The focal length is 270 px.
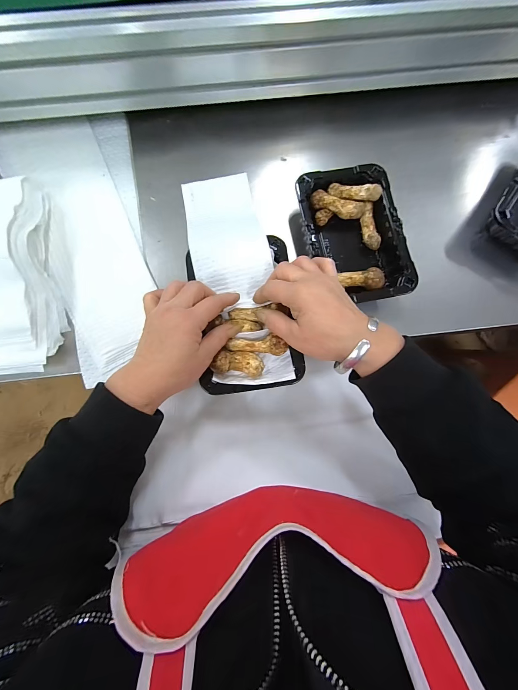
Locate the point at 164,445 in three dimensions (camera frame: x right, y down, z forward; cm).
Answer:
(-11.8, 12.6, 33.4)

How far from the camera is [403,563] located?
0.17m

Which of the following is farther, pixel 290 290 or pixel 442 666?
pixel 290 290

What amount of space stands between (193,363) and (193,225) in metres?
0.20

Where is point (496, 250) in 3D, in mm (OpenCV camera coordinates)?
(345, -138, 390)

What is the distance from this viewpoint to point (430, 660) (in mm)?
130

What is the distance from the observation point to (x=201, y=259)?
33.0 cm

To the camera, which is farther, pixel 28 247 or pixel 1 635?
pixel 28 247

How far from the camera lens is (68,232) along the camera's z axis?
377mm

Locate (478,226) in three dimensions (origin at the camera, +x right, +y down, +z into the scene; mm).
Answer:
(321, -174, 391)

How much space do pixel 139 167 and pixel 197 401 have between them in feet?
1.18

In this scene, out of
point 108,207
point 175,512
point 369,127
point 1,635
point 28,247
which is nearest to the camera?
point 1,635

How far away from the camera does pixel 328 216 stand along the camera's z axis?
37.5 centimetres

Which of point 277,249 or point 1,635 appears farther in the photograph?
point 277,249

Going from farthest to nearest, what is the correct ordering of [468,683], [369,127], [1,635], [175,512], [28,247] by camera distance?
[369,127] → [28,247] → [175,512] → [1,635] → [468,683]

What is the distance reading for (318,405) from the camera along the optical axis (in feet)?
1.26

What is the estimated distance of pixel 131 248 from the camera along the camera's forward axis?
375 mm

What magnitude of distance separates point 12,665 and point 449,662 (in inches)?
10.11

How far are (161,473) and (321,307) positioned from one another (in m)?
0.26

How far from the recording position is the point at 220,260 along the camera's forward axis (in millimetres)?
332

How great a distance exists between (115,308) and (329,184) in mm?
337

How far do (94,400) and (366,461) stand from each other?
1.037 ft

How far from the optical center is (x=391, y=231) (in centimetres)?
35.8
